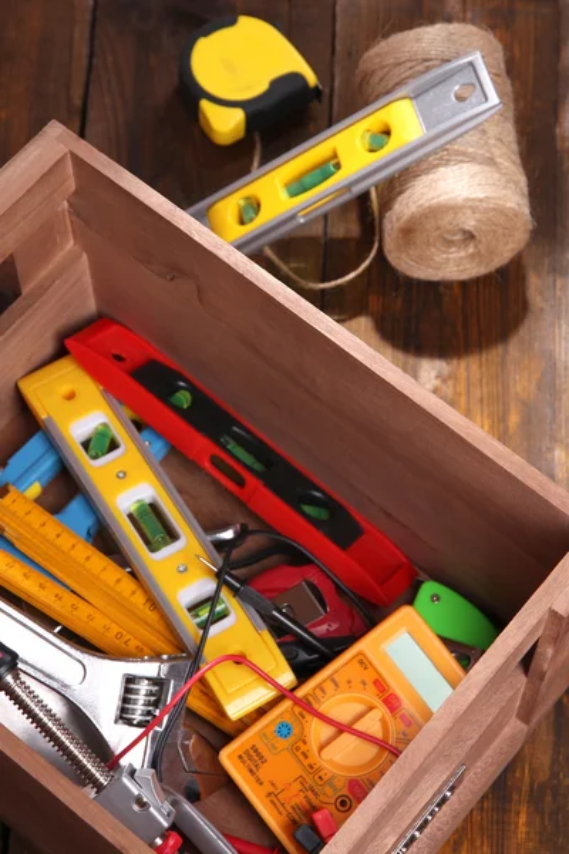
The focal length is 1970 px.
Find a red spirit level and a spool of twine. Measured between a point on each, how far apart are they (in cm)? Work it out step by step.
Red spirit level: at (242, 460), depth ~ 104.9 cm
Spool of twine: at (454, 178), depth ~ 110.8 cm
Gap across the image ~ 19.6 cm
Depth gap = 110.8 - 104.9 = 5.9 cm
Straight-line distance = sqrt(gap across the image**2 + depth gap**2) = sqrt(19.6**2 + 5.9**2) = 20.5 cm
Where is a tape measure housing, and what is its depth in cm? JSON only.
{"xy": [243, 77], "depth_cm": 118.2}
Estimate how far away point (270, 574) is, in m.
1.043
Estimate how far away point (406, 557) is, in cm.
106.4
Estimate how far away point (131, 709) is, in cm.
97.8
